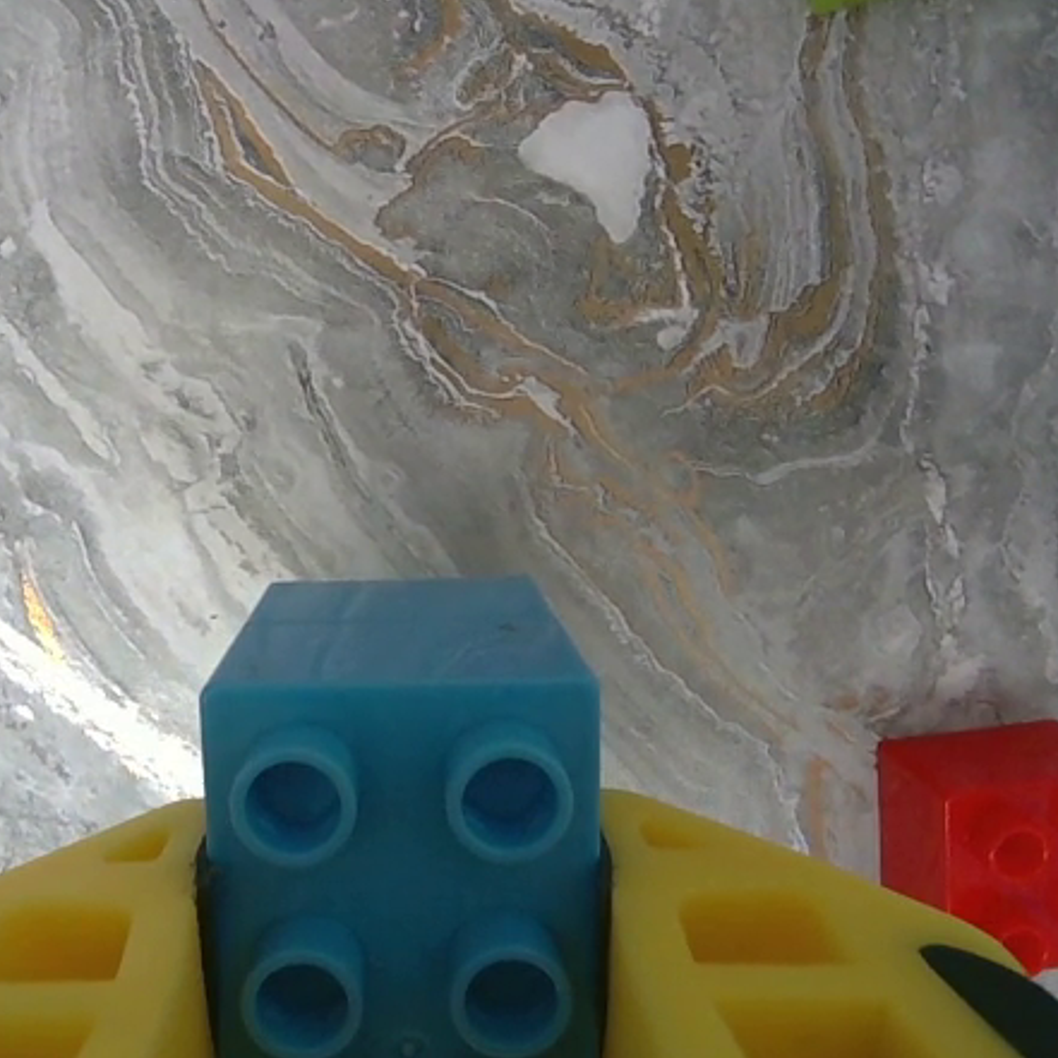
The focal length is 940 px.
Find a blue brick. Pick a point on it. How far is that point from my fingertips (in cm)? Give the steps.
Where the fingertips would meet: pixel (402, 847), depth ≈ 9.3 cm
Blue brick: pixel (401, 732), depth ≈ 7.4 cm
Forward = object depth − fingertip depth = 7.4 − 9.3 = -1.9 cm
Right of the fingertips ≈ 0.0 cm
Down from the fingertips ≈ -1.6 cm
Distance = √(forward² + right² + down²) = √((-1.9)² + 0.0² + (-1.6)²) = 2.5 cm
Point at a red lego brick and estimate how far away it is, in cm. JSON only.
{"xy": [1016, 826], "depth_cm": 13.7}
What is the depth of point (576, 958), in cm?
7.6
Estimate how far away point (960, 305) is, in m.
0.146
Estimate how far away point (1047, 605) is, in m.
0.154
